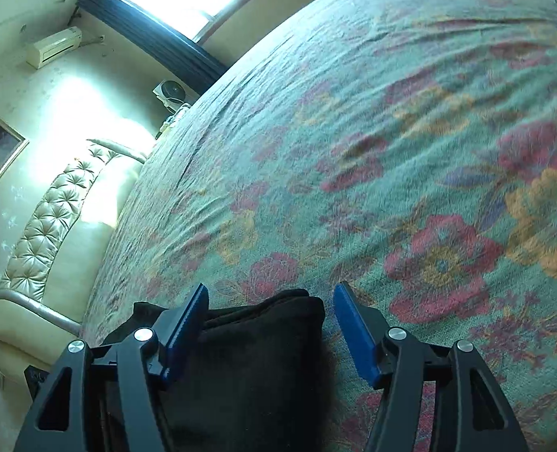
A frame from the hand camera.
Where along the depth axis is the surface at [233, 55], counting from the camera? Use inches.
Around 104.8 in.
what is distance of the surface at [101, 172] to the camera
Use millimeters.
Around 1357 mm.
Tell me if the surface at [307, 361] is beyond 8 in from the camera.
no
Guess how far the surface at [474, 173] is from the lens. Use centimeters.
Looks like 13.2 cm.
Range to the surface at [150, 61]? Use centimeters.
The surface at [150, 61] sits about 242.8 cm away.
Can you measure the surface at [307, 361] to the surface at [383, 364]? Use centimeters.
8.8 cm or so.
